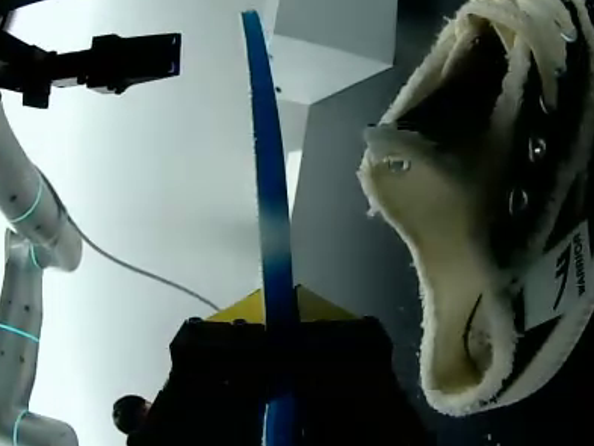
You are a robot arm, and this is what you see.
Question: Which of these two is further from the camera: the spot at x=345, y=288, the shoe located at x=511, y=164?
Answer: the spot at x=345, y=288

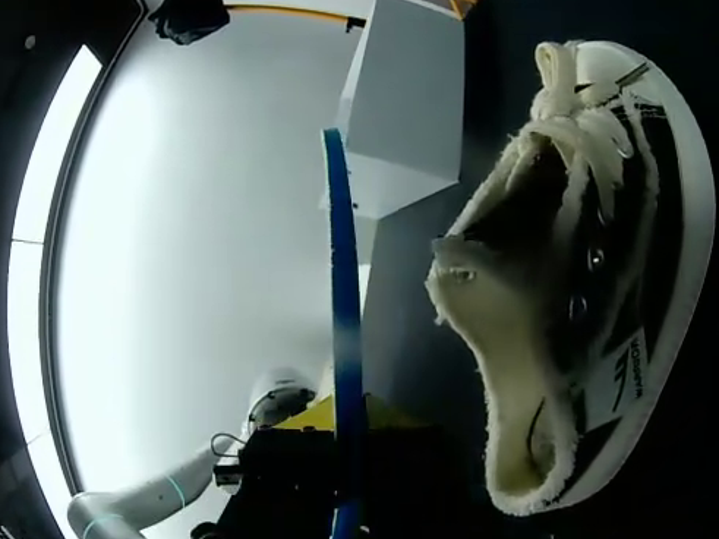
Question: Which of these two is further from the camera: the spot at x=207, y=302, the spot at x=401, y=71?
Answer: the spot at x=207, y=302

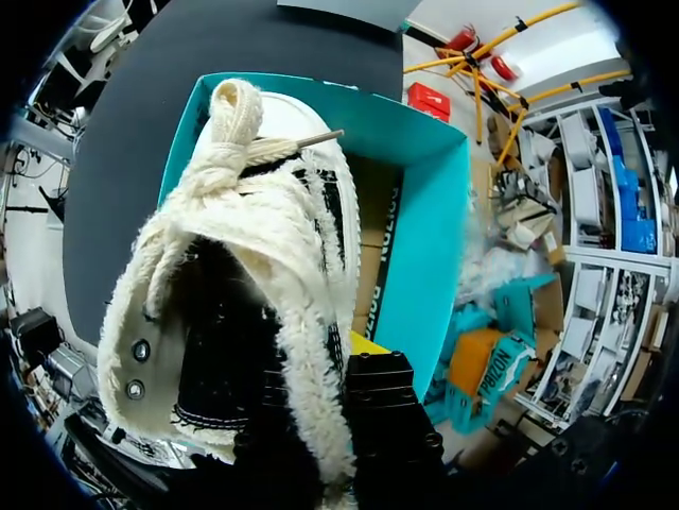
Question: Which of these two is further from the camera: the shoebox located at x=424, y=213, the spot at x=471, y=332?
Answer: the spot at x=471, y=332

